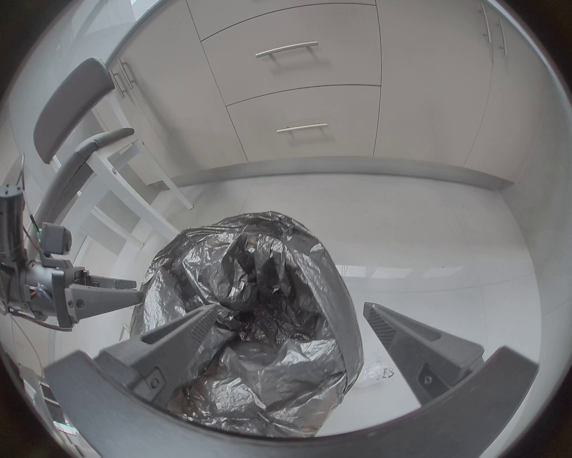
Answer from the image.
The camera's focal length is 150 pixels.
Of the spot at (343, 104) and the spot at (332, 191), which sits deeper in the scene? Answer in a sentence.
In this photo, of the spot at (343, 104) and the spot at (332, 191), the more distant one is the spot at (332, 191).
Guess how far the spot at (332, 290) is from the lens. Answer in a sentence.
The distance from the camera to the spot at (332, 290) comes out to 126 mm.
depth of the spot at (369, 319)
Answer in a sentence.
The distance between the lens and the spot at (369, 319) is 82 mm.
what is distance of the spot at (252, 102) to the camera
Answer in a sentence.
The distance from the camera to the spot at (252, 102) is 376 mm.
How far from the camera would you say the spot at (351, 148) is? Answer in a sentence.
The scene depth at the spot at (351, 148) is 446 mm.
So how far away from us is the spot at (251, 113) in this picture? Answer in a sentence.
From where the picture was taken, the spot at (251, 113) is about 406 mm away.
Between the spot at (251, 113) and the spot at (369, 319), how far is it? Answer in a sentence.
The spot at (251, 113) lies at a distance from the spot at (369, 319) of about 551 mm.
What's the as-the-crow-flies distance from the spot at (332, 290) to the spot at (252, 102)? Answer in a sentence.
Measured point to point, the spot at (332, 290) and the spot at (252, 102) are 515 mm apart.
